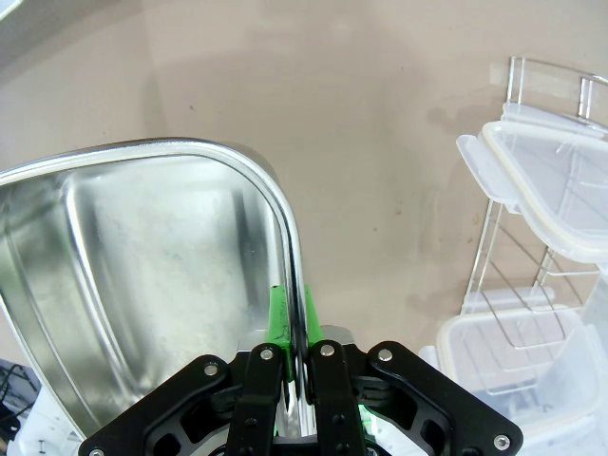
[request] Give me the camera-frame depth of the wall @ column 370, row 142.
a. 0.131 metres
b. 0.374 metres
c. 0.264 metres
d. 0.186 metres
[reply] c.
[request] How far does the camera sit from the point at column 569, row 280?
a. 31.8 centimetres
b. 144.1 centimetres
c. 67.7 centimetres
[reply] a.
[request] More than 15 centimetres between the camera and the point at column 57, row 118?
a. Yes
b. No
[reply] a.
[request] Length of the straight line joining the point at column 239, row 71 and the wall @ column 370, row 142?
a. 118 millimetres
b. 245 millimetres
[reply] a.
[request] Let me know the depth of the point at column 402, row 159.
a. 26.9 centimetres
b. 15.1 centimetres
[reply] a.
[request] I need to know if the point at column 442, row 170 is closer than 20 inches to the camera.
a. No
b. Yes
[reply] b.
